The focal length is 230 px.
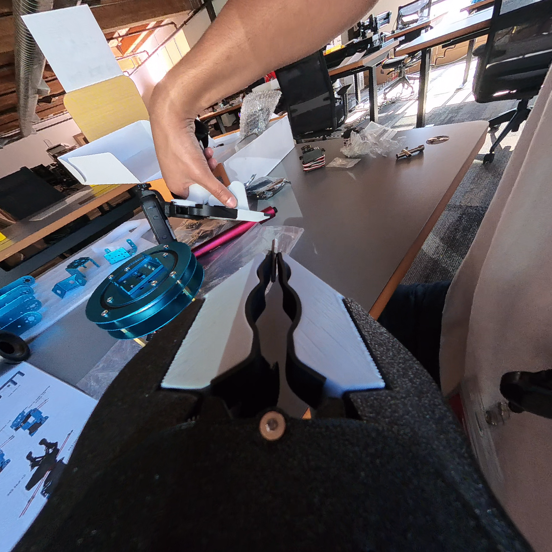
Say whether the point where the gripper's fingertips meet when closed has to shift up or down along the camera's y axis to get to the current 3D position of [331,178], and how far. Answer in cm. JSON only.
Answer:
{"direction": "up", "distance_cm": 17.8}

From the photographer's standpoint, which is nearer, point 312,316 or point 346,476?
point 346,476

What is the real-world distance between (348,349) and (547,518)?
0.15m

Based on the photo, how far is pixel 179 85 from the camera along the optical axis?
0.842 feet

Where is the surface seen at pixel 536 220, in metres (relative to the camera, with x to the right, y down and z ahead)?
(0.144, -0.031, 0.128)

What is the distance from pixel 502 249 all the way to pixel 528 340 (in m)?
0.06

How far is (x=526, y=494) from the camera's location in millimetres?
125

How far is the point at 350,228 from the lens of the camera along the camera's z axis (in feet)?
1.05

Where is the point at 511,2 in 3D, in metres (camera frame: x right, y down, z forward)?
(1.275, -1.481, 1.254)

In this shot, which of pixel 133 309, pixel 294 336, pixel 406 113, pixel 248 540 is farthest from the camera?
pixel 406 113

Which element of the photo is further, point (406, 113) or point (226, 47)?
point (406, 113)

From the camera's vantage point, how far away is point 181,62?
253 mm

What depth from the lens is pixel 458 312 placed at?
232 millimetres

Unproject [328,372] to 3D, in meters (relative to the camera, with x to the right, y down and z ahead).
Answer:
(0.015, 0.028, 0.067)

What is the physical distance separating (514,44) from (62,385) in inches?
96.41

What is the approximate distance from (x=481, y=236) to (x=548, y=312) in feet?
0.34

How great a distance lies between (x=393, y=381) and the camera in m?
0.07

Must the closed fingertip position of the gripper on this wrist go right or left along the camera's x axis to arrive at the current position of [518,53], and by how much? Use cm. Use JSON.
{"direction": "right", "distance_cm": 141.7}

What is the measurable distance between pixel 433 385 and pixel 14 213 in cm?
250.0

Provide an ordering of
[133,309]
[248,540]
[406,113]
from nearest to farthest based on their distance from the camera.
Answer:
1. [248,540]
2. [133,309]
3. [406,113]

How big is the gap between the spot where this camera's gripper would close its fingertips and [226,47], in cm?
24.7

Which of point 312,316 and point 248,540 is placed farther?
point 312,316

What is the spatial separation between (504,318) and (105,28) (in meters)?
8.16

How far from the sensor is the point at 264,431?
51mm

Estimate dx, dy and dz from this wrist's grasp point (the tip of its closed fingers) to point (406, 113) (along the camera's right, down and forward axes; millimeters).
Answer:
(1649, -2030, 2769)

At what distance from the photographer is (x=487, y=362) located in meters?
0.16

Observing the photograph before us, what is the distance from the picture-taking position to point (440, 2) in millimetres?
4005
